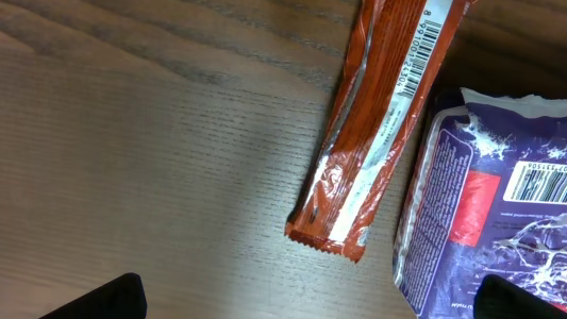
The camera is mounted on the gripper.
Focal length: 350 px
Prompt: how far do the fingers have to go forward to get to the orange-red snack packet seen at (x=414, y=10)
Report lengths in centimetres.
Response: 8.0 cm ahead.

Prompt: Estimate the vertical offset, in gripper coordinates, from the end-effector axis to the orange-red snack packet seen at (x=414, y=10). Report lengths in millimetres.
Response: It's 70 mm up.

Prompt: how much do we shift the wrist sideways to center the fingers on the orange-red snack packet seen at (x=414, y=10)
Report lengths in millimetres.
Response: Looks like 42 mm to the right.

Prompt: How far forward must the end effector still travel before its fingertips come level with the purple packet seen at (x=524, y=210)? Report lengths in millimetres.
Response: Approximately 55 mm.

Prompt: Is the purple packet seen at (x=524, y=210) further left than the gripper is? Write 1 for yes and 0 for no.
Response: 0

